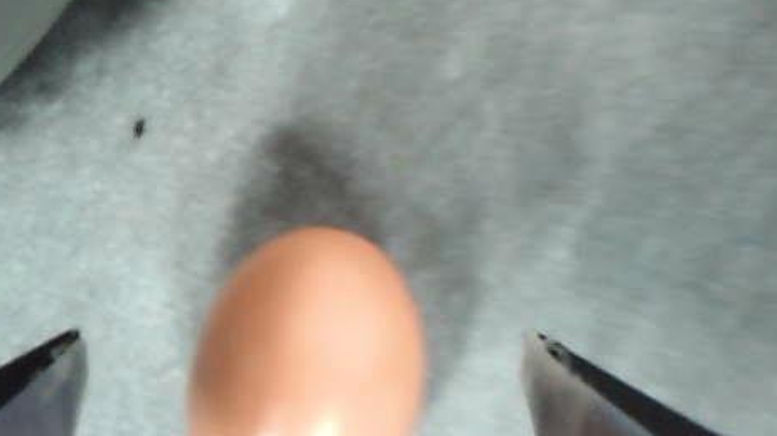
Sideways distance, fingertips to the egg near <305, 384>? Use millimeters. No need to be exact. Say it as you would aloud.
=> left two millimetres
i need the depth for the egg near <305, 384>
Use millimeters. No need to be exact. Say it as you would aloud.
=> one hundred twenty-six millimetres
